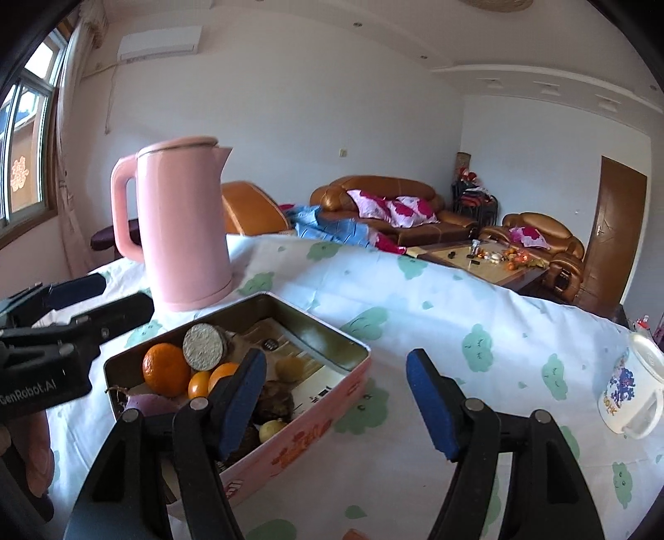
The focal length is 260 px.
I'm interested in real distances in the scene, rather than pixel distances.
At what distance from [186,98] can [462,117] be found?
4.366m

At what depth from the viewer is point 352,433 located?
0.181 metres

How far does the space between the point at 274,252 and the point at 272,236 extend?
4.9cm

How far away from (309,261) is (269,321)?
124mm

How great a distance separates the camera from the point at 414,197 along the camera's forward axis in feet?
9.938

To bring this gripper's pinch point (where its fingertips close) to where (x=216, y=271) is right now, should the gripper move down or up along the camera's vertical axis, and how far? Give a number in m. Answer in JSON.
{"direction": "up", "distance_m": 0.057}

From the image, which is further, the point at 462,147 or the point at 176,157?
the point at 462,147

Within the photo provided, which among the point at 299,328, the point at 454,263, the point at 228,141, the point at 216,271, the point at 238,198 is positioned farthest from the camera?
the point at 228,141

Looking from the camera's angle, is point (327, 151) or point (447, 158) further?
point (447, 158)

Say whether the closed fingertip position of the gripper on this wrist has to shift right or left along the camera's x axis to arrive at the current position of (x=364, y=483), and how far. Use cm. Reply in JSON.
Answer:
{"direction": "right", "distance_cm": 2.0}

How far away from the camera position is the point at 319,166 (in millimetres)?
2587

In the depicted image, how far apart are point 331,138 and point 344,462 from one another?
2959 millimetres

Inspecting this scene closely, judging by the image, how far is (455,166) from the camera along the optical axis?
3.780 meters

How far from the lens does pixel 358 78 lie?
230.9cm

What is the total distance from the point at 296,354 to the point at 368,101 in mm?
3299

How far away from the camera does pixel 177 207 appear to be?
0.878 feet

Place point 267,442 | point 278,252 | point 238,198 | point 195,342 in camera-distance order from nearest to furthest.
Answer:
point 267,442 < point 195,342 < point 278,252 < point 238,198

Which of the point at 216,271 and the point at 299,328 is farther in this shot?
the point at 216,271

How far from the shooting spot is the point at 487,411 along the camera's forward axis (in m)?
0.065

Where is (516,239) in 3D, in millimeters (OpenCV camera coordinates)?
(2320, -589, 2609)

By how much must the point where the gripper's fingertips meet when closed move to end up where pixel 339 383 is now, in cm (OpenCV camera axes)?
(0.2, 3.3, 4.3)

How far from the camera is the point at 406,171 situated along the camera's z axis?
324.4 cm

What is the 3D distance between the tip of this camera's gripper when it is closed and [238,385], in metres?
0.060

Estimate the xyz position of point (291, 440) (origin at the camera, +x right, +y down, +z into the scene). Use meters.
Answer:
(-0.028, 0.100, 0.142)

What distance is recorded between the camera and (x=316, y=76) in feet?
6.806

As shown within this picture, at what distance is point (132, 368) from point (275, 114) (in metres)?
2.645

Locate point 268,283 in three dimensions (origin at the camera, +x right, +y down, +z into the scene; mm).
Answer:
(-102, -5, 379)
